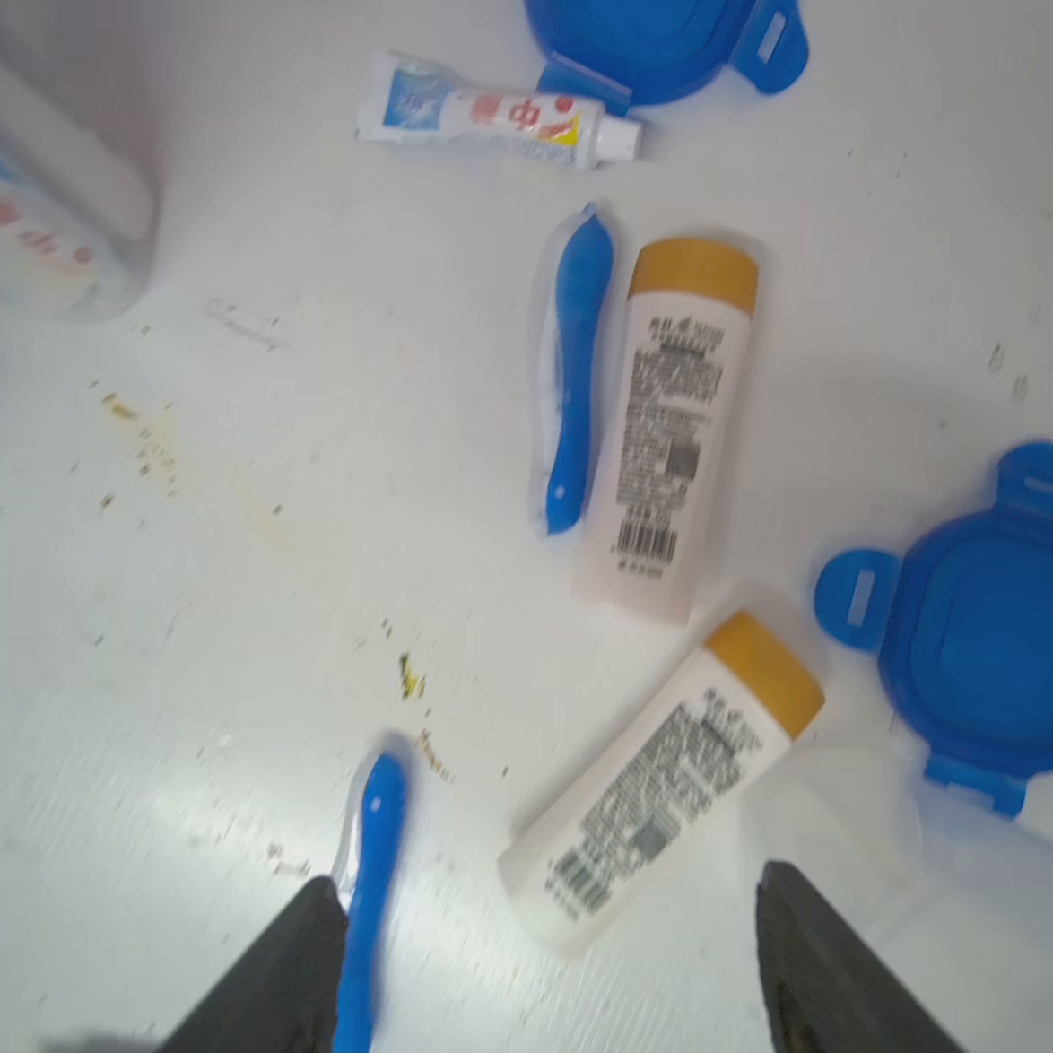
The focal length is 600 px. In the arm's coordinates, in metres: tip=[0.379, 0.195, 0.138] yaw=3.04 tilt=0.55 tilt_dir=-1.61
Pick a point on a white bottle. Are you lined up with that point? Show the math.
White bottle: at (721, 723)
Where the gripper would land: (529, 745)
Offset right in the picture ≈ 0.061 m
Offset up in the picture ≈ 0.012 m
Picture right, in the arm's axes = (cos(yaw), sin(yaw)) = (cos(3.04), sin(3.04)) = (-0.995, 0.101)
Picture up, in the arm's axes = (-sin(yaw), cos(yaw)) = (-0.101, -0.995)
Move = offset right × picture right + offset up × picture up = 0.061 × (-0.995, 0.101) + 0.012 × (-0.101, -0.995) = (-0.062, -0.006) m
Goal = tip + move = (0.379, 0.195) + (-0.062, -0.006) = (0.317, 0.189) m
Distance to move = √((-0.062)² + (-0.006)²) = 0.062 m
Lined up (within 0.02 m)? 0.062 ≥ 0.02, so no
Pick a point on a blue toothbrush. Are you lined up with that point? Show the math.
Blue toothbrush: at (362, 880)
Where the gripper would land: (529, 745)
Offset right in the picture ≈ -0.059 m
Offset up in the picture ≈ -0.045 m
Picture right, in the arm's axes = (cos(yaw), sin(yaw)) = (cos(3.04), sin(3.04)) = (-0.995, 0.101)
Picture up, in the arm's axes = (-sin(yaw), cos(yaw)) = (-0.101, -0.995)
Move = offset right × picture right + offset up × picture up = -0.059 × (-0.995, 0.101) + (-0.045) × (-0.101, -0.995) = (0.063, 0.039) m
Goal = tip + move = (0.379, 0.195) + (0.063, 0.039) = (0.442, 0.234) m
Distance to move = √(0.063² + 0.039²) = 0.074 m
Lined up (within 0.02 m)? 0.074 ≥ 0.02, so no
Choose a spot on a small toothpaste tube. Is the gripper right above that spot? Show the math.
Small toothpaste tube: at (422, 106)
Where the gripper would land: (529, 745)
Offset right in the picture ≈ -0.040 m
Offset up in the picture ≈ 0.218 m
Picture right, in the arm's axes = (cos(yaw), sin(yaw)) = (cos(3.04), sin(3.04)) = (-0.995, 0.101)
Picture up, in the arm's axes = (-sin(yaw), cos(yaw)) = (-0.101, -0.995)
Move = offset right × picture right + offset up × picture up = -0.040 × (-0.995, 0.101) + 0.218 × (-0.101, -0.995) = (0.018, -0.221) m
Goal = tip + move = (0.379, 0.195) + (0.018, -0.221) = (0.397, -0.026) m
Distance to move = √(0.018² + (-0.221)²) = 0.222 m
Lined up (within 0.02 m)? 0.222 ≥ 0.02, so no
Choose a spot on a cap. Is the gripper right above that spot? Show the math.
Cap: at (620, 132)
Where the gripper would land: (529, 745)
Offset right in the picture ≈ 0.031 m
Offset up in the picture ≈ 0.200 m
Picture right, in the arm's axes = (cos(yaw), sin(yaw)) = (cos(3.04), sin(3.04)) = (-0.995, 0.101)
Picture up, in the arm's axes = (-sin(yaw), cos(yaw)) = (-0.101, -0.995)
Move = offset right × picture right + offset up × picture up = 0.031 × (-0.995, 0.101) + 0.200 × (-0.101, -0.995) = (-0.051, -0.196) m
Goal = tip + move = (0.379, 0.195) + (-0.051, -0.196) = (0.328, -0.001) m
Distance to move = √((-0.051)² + (-0.196)²) = 0.203 m
Lined up (within 0.02 m)? 0.203 ≥ 0.02, so no
